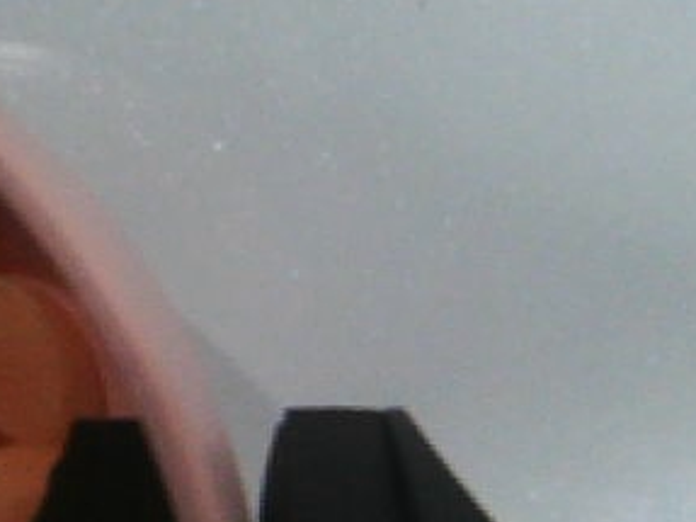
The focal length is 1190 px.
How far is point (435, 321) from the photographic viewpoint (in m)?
0.16

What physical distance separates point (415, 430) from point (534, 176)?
0.06 m

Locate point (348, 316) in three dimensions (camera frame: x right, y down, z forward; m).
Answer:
(0.000, 0.007, 0.163)

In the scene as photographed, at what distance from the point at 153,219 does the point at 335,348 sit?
3.0 centimetres

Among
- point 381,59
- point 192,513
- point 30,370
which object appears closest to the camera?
point 192,513

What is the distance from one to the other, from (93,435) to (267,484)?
16 millimetres

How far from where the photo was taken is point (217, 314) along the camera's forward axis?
0.16m

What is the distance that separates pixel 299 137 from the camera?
0.16 metres

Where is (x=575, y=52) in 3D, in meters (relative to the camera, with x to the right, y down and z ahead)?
(0.029, -0.027, 0.157)

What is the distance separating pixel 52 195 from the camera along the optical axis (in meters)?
0.15

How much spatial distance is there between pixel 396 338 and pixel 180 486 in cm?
6.7

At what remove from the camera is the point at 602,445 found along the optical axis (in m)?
0.16

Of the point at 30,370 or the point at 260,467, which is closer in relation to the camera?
the point at 30,370

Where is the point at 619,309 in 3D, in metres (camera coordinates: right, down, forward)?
(0.035, 0.006, 0.161)

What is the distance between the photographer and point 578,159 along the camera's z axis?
158 millimetres

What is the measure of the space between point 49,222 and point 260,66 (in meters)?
0.04

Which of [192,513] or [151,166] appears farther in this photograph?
[151,166]

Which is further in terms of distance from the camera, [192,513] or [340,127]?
[340,127]

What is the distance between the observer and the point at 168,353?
0.15 metres

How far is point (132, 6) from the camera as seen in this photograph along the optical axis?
160 millimetres

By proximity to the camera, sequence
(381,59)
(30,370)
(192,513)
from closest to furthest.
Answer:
(192,513) → (30,370) → (381,59)

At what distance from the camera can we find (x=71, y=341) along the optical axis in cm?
13.8
